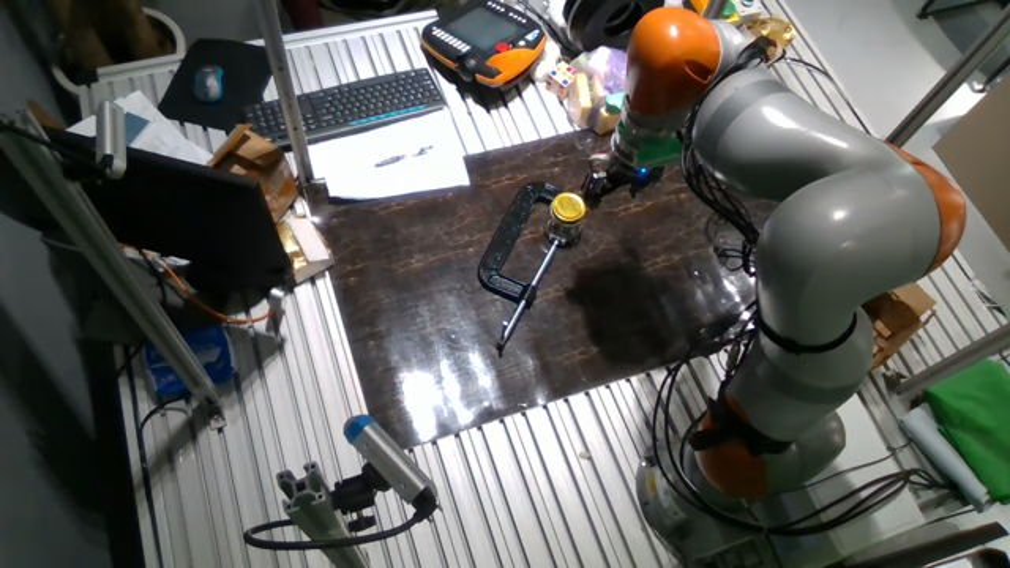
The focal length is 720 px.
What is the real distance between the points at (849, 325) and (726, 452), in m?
0.257
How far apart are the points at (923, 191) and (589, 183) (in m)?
0.607
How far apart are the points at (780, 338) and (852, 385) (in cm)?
11.4
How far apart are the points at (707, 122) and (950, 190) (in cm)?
27.2
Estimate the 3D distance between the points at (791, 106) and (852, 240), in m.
0.210
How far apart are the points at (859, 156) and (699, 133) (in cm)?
18.8
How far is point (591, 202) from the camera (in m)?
1.303
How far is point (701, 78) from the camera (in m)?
0.973
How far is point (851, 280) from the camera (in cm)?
70.6
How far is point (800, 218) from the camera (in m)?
0.716
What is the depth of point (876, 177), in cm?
72.5
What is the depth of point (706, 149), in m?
0.883
